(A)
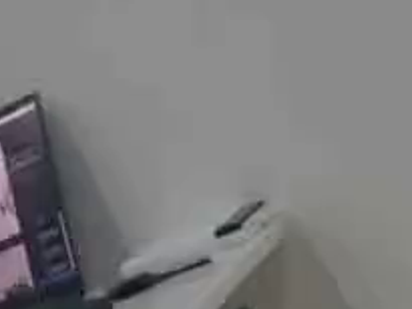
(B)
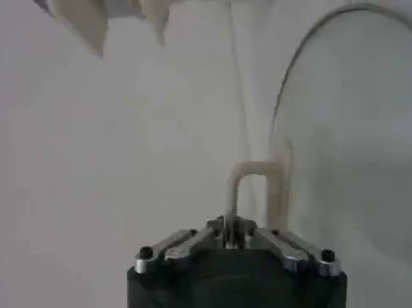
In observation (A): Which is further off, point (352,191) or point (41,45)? Point (41,45).
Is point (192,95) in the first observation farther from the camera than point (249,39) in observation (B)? Yep.
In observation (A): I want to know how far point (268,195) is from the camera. 739 millimeters.
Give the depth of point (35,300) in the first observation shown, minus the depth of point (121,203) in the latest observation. 284 millimeters.
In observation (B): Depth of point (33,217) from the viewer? 557 millimeters.
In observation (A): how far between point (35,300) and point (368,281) 394 millimeters.
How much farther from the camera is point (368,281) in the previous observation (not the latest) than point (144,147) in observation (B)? 158 millimeters.
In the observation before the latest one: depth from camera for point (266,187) 739 millimeters.
